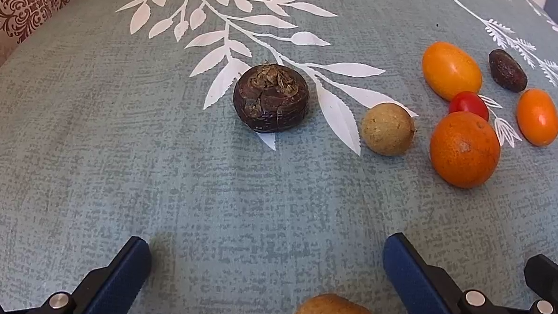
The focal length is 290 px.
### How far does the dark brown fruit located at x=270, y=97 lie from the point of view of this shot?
~14.1 cm

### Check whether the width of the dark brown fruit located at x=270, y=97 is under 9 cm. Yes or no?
Yes

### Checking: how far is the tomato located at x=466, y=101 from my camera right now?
~13.7 cm

